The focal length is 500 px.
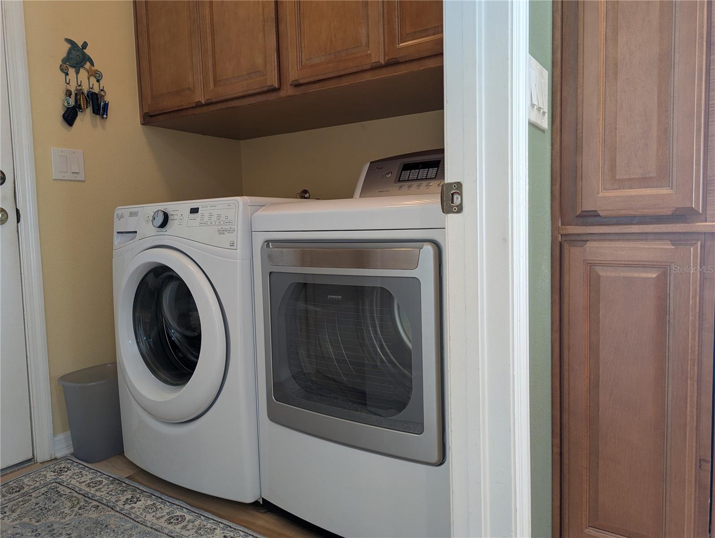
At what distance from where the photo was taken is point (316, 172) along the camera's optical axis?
95.7 inches

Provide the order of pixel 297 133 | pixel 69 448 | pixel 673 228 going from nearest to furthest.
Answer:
1. pixel 673 228
2. pixel 69 448
3. pixel 297 133

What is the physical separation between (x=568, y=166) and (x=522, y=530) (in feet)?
2.56

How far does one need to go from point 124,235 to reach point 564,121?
58.8 inches

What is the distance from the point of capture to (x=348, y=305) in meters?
1.32

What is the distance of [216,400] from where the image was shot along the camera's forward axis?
1.56 meters

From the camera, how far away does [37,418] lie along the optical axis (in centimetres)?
193

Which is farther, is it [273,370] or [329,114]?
[329,114]

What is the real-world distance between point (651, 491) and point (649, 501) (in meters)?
0.03

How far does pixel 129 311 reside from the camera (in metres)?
1.79

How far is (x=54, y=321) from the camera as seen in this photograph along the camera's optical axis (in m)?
1.99

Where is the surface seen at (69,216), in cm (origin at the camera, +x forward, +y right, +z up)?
(203, -117, 21)

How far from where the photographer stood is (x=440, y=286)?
3.77ft

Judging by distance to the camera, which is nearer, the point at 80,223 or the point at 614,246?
the point at 614,246

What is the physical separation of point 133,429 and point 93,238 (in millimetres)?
831

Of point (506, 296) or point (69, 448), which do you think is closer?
point (506, 296)

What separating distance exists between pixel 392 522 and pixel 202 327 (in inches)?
30.5

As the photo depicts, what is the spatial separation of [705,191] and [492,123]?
510 mm

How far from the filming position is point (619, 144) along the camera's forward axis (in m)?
1.10

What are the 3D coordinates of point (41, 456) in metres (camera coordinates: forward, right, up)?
(1.94, -1.23, -0.73)

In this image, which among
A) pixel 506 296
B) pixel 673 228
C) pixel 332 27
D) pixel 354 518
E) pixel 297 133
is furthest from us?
pixel 297 133

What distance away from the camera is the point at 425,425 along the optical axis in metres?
1.18

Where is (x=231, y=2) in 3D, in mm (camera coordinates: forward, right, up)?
(1910, -483, 1018)
